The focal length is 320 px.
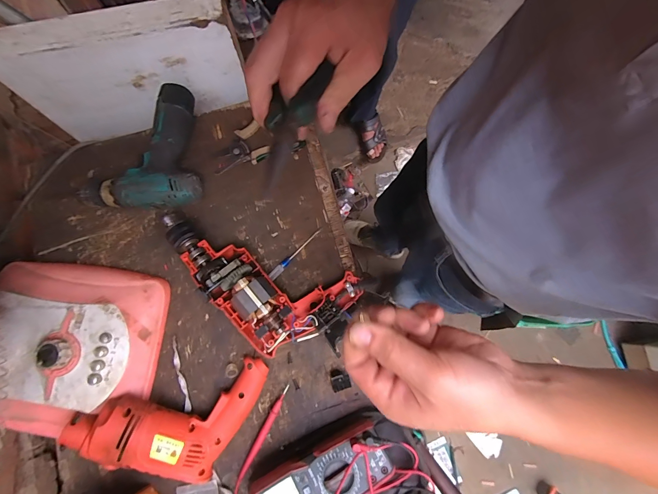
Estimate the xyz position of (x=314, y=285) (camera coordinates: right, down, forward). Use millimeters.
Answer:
(-22, 61, 517)

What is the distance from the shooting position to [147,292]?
483 mm

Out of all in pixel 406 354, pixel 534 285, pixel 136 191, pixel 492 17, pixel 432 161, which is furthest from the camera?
pixel 492 17

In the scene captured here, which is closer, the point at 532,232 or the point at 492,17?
the point at 532,232

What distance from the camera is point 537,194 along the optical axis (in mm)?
299

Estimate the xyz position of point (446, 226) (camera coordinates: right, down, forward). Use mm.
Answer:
(150, -27, 412)

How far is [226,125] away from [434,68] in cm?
128.1

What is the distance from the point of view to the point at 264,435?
467mm

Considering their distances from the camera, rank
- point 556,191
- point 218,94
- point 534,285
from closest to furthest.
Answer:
point 556,191 → point 534,285 → point 218,94

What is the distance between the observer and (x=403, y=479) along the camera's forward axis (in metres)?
0.443

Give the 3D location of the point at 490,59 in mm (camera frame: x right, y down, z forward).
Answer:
(190, -221, 383)

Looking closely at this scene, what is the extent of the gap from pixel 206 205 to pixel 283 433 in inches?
14.66

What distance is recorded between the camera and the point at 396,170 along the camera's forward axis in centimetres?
143.7

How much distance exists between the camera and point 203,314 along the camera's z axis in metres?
0.506

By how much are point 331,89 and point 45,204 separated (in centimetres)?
56.4

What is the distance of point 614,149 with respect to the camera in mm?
222

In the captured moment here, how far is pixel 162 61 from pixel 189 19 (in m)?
0.086

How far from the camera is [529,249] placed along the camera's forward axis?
32.4 cm

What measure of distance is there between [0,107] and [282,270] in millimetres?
699

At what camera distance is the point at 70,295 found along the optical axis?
0.466 metres

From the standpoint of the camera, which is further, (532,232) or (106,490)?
(106,490)

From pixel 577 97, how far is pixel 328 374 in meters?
0.437

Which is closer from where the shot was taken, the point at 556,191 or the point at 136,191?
the point at 556,191
